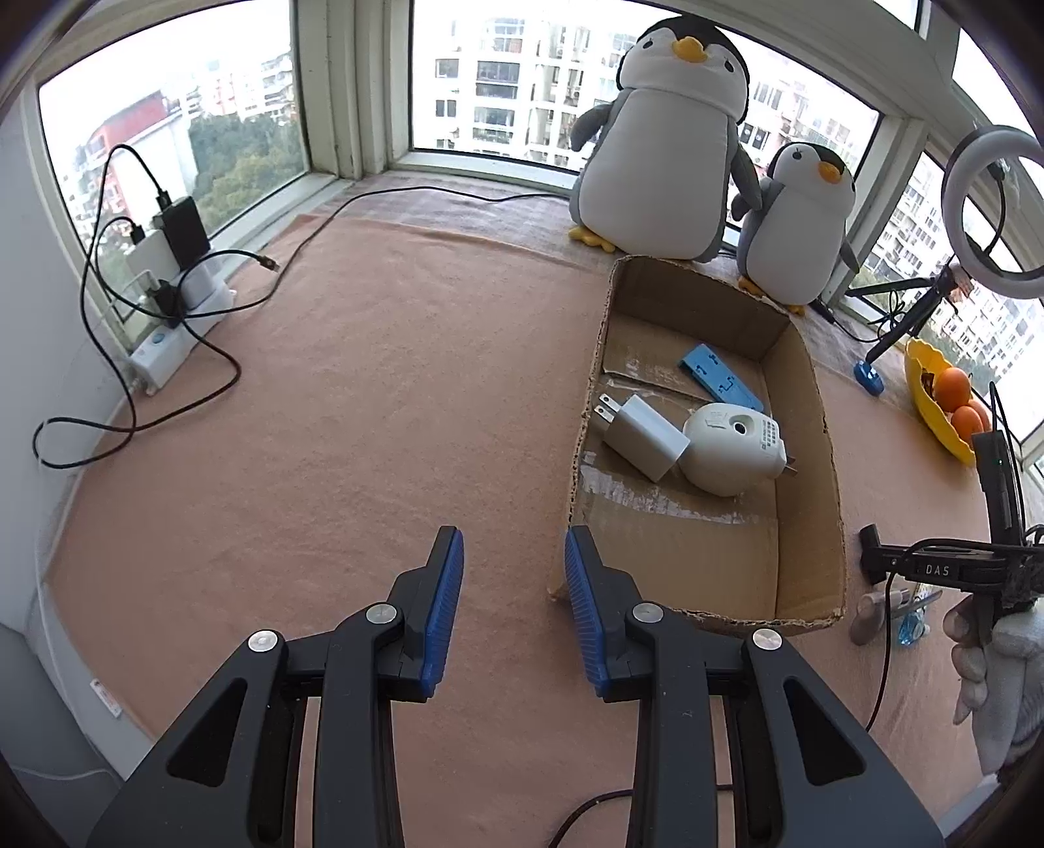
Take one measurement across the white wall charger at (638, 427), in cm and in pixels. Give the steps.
Actual size ≈ 3.5 cm
Opposite edges: (618, 452), (654, 409)
Apparent size = √((654 − 618)² + (452 − 409)²) = 56 px
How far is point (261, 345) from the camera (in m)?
0.287
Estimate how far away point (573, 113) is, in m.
0.401
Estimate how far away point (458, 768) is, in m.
0.151
